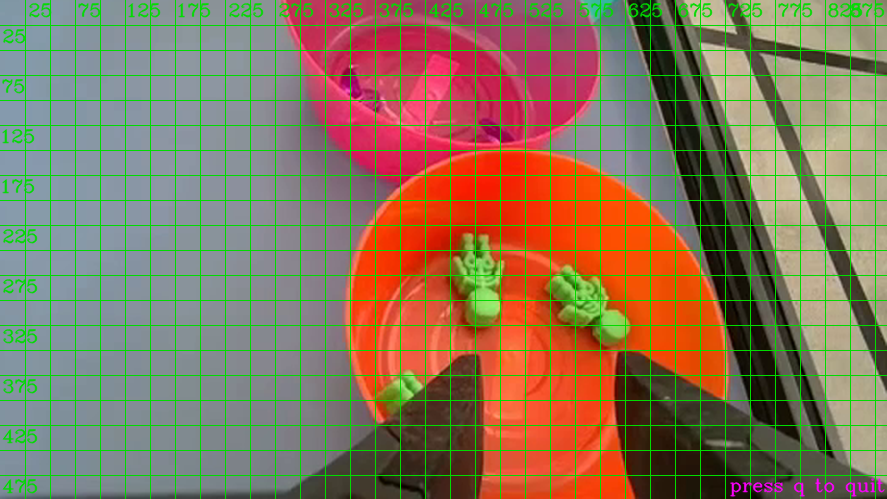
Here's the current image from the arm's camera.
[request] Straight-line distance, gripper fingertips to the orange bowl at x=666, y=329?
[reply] around 0.099 m
